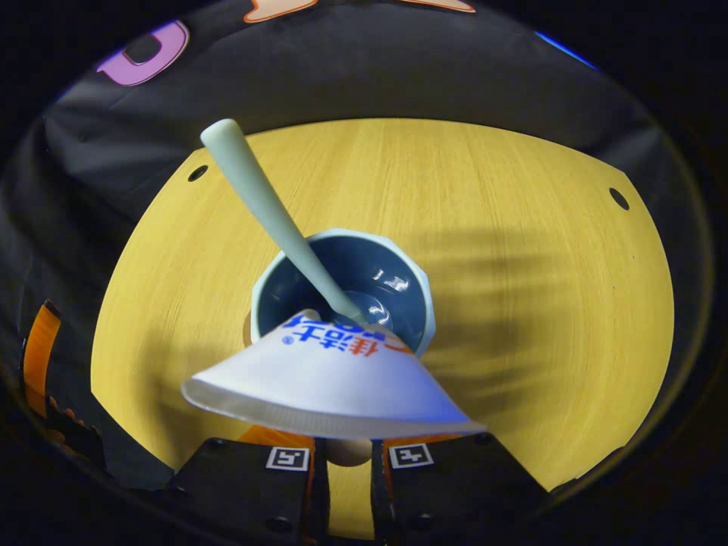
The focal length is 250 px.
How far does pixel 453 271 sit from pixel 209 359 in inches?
10.05

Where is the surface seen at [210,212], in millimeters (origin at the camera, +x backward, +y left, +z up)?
(-287, 217, 100)

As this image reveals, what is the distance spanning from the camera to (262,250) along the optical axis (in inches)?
9.52

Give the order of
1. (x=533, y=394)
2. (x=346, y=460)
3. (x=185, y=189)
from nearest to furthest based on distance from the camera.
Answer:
(x=346, y=460), (x=533, y=394), (x=185, y=189)

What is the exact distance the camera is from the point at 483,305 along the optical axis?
0.185 metres

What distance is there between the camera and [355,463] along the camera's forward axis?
72 millimetres

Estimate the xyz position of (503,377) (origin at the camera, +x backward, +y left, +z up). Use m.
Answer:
(-0.157, -0.116, -0.094)

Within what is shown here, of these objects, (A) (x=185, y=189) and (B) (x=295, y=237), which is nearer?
(B) (x=295, y=237)

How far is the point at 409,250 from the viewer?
0.710 feet

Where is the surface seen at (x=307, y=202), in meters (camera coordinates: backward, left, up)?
(-0.261, 0.063, 0.092)

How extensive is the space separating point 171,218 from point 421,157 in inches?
15.78

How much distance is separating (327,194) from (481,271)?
0.187 meters

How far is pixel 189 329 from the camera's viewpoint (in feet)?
0.699

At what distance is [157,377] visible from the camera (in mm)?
192

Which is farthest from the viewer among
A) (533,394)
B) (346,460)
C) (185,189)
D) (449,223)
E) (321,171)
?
(185,189)

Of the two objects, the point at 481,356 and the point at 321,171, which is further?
the point at 321,171

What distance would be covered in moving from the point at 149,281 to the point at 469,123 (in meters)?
0.571

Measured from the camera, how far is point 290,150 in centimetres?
31.6

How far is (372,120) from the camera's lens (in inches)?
12.68

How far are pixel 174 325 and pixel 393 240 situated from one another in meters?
0.274

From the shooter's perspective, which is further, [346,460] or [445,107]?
[445,107]

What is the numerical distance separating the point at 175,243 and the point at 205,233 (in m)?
0.065

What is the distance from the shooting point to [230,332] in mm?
207
